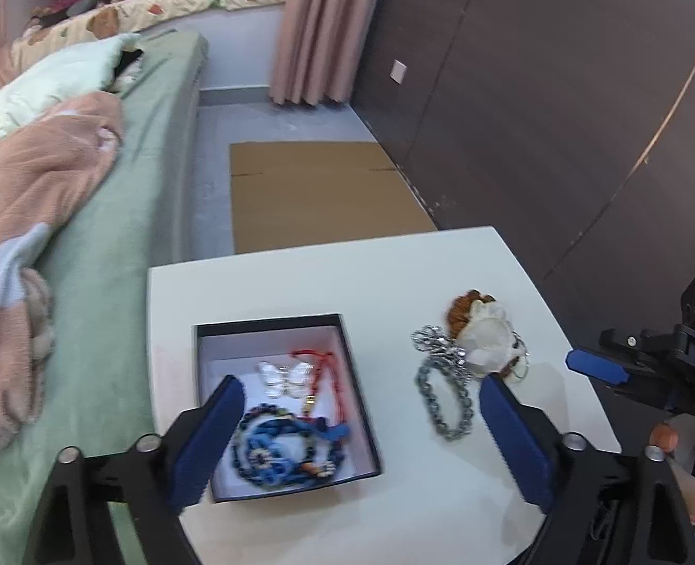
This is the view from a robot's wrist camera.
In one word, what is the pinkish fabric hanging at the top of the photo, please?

Curtain

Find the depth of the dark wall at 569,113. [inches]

roughly 21.6 inches

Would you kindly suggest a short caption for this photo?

Sorting accessories on a bedroom table

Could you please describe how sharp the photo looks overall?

Somewhat soft and slightly blurry

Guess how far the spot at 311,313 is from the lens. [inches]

roughly 11.6 inches

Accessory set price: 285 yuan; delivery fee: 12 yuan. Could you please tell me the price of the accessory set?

The accessory set is priced at 285 yuan.

